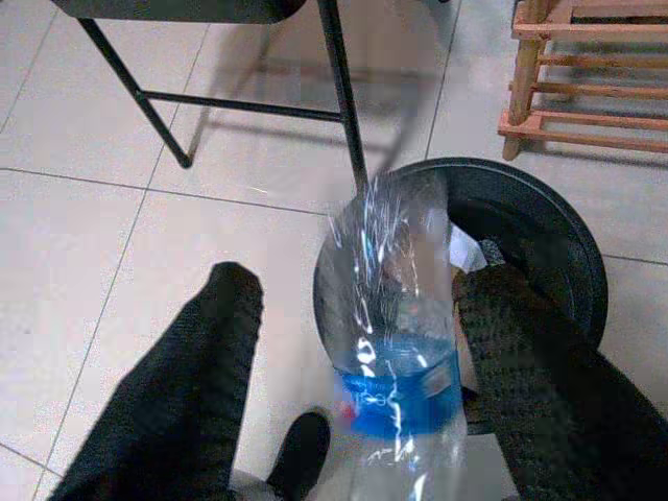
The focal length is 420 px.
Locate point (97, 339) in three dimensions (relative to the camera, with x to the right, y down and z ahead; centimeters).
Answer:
(-45.1, 17.6, 80.3)

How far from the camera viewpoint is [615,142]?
1.734 ft

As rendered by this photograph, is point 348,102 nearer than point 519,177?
No

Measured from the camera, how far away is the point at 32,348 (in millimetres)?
852

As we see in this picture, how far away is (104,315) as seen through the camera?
81.3 centimetres

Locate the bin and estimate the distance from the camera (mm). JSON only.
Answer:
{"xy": [564, 223], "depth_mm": 373}

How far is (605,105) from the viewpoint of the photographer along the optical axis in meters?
0.62

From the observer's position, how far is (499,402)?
0.08 m

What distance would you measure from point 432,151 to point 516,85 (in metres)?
0.20

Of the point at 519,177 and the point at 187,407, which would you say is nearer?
the point at 187,407

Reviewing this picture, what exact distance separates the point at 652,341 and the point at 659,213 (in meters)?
0.17

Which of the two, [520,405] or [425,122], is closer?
[520,405]

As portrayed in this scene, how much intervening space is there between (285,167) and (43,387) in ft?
2.08

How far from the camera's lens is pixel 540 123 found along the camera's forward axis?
55.9 centimetres

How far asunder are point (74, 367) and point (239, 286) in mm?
887

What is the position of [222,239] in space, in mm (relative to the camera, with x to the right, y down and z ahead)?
(-202, -15, 772)

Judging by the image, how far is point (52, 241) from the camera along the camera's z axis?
3.024 feet

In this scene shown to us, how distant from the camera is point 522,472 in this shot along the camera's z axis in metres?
0.07

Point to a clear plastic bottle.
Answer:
[390,343]
